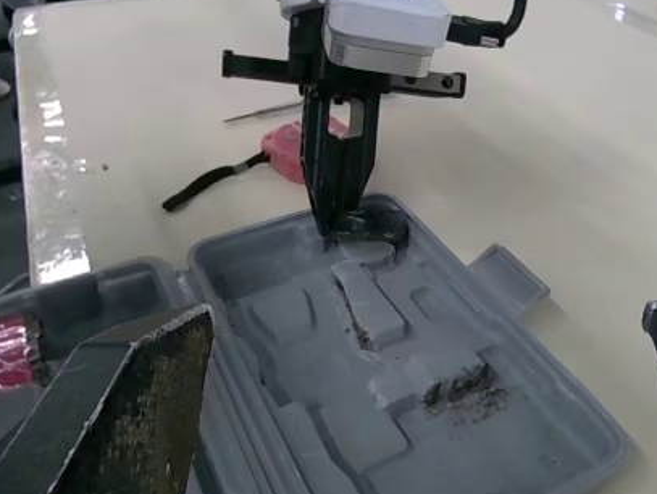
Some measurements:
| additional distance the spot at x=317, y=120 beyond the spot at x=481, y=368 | 5.3cm. |
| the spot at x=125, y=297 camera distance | 30.9cm. |
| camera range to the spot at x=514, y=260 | 29.9cm. |
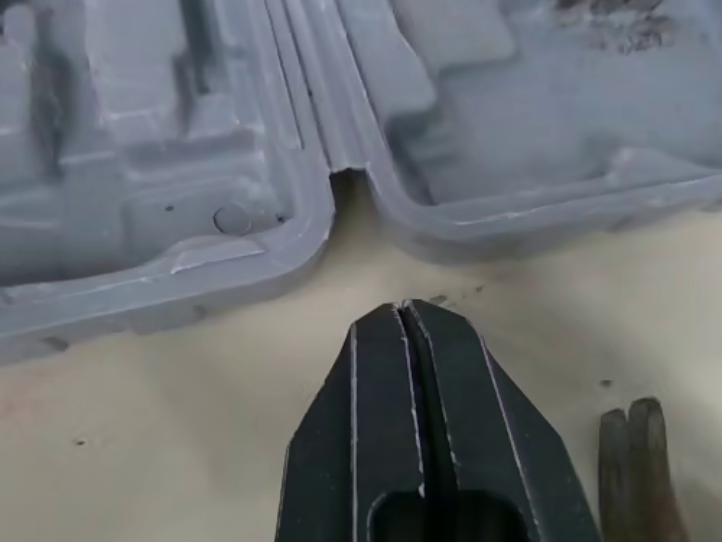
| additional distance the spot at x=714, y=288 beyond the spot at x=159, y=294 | 3.1cm. |
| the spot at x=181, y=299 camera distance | 10.0cm. |
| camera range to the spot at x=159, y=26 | 12.4cm. |
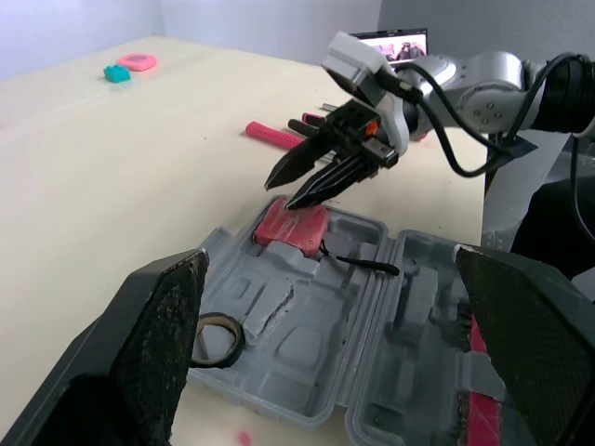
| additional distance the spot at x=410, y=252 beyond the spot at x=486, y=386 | 10.0cm. |
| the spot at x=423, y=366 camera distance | 23.9cm. |
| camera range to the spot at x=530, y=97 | 28.1cm. |
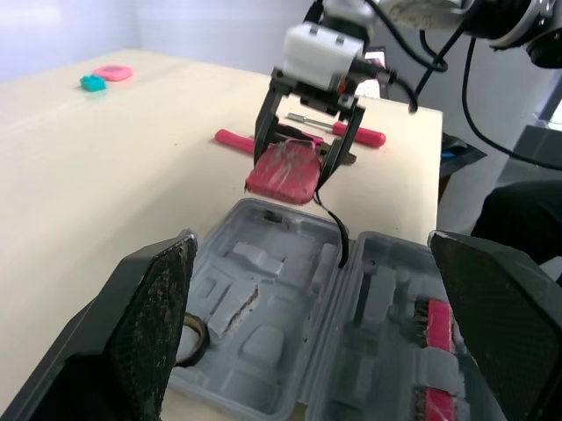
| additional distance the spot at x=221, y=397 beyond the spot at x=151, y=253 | 12.5cm. |
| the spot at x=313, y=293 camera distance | 26.8cm. |
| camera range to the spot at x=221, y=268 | 27.6cm. |
